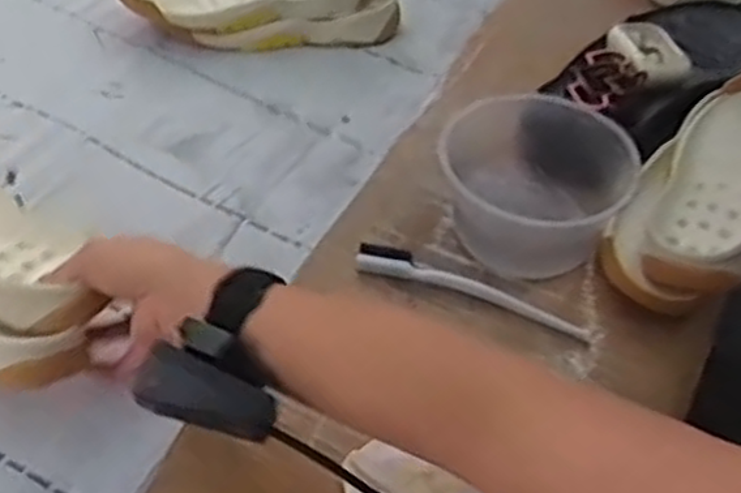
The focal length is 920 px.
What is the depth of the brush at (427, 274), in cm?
64.1
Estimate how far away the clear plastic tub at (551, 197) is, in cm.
65.6
